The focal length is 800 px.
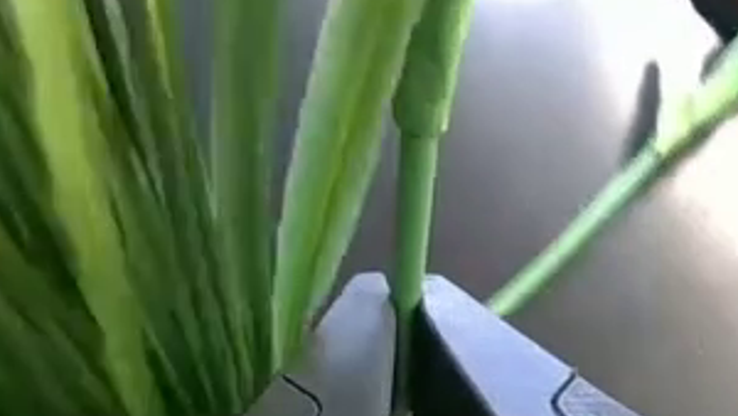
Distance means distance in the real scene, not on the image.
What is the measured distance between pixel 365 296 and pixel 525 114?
0.289 m

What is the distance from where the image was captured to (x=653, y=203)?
1.136 ft

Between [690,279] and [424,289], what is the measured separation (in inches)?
10.08

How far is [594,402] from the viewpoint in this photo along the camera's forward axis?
0.071 meters

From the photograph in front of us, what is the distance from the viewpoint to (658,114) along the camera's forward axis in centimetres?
37.9

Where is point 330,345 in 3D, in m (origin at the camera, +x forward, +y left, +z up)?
(0.081, 0.004, -0.014)

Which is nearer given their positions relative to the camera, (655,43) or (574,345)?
(574,345)

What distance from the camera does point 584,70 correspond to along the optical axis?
39.5 centimetres

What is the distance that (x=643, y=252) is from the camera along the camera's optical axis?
32.9 centimetres

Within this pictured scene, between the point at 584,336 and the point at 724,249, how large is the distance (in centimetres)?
8.0

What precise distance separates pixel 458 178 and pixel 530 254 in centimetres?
4.5

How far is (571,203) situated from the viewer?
1.118 ft

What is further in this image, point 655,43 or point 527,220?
point 655,43

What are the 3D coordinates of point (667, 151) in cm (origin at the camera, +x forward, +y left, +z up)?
(35.9, -13.2, 2.5)

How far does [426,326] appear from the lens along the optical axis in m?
0.089

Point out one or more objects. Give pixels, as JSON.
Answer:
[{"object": "thin green stalk", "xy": [407, 323]}]

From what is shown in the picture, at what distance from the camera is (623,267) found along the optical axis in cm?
32.4
